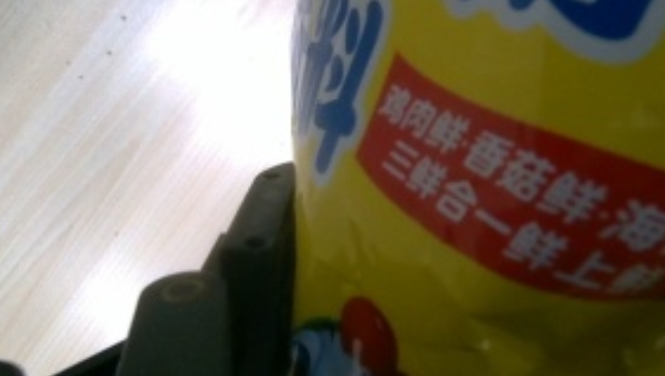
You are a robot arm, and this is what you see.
Of the surface at 375,169 and the surface at 72,282, which has the smaller depth?
Options: the surface at 72,282 | the surface at 375,169
the surface at 375,169
Check: the surface at 157,22 nearer than 30 centimetres to camera?
Options: Yes | No
Yes
Tell me by how much the surface at 164,190 is farther from the camera than the surface at 396,164.
Options: 53.6 centimetres | 36.8 centimetres | 25.2 centimetres
25.2 centimetres
I need to know: is the surface at 254,235 over 20 centimetres from the camera?
Options: No | Yes
No
Work out how far the surface at 121,209 is from the camera's viewpoint.
Options: 29.6 centimetres | 51.1 centimetres
29.6 centimetres
Can you measure the surface at 72,282 to the surface at 396,164?
Options: 7.3 centimetres | 57.7 centimetres | 14.6 centimetres | 29.0 centimetres
29.0 centimetres
